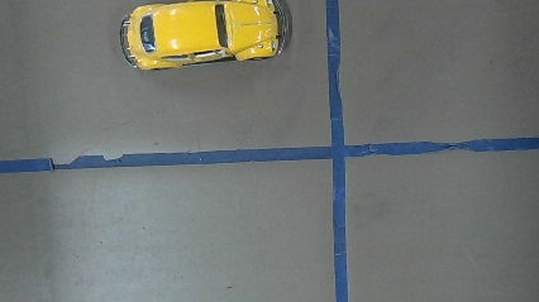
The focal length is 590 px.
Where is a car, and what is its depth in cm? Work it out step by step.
Location: (163, 36)
Edge pixels: (201, 1), (208, 62)
Size in the image = sqrt((208 - 201)^2 + (62 - 1)^2) = 61 px
Real size ≈ 4.5 cm
Depth = focal length * real size / size in the image = 590 * 4.5 / 61 = 43.5 cm
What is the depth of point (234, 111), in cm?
47.3
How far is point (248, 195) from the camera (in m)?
0.48
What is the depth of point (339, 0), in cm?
45.9
